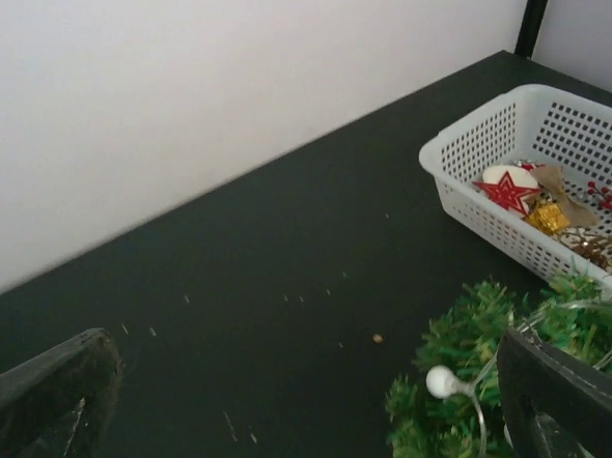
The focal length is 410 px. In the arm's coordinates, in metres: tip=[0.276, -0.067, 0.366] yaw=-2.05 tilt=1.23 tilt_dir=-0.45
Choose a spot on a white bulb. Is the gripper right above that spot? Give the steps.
White bulb: at (443, 384)
Going straight down, the gripper lands: below the image
Gap right in the image ≈ 0.060 m
Gap up in the image ≈ 0.045 m
Image right, in the arm's axes = (cos(yaw), sin(yaw)) = (cos(-2.05), sin(-2.05)) = (-0.461, -0.887)
Image up, in the arm's axes = (-sin(yaw), cos(yaw)) = (0.887, -0.461)
Move = gap right · image right + gap up · image up = 0.060 · (-0.461, -0.887) + 0.045 · (0.887, -0.461) = (0.012, -0.074) m
Target = tip + move = (0.276, -0.067) + (0.012, -0.074) = (0.288, -0.141) m
Distance to move = √(0.012² + (-0.074)²) = 0.075 m
Lined up (within 0.02 m)? 0.075 ≥ 0.02, so no
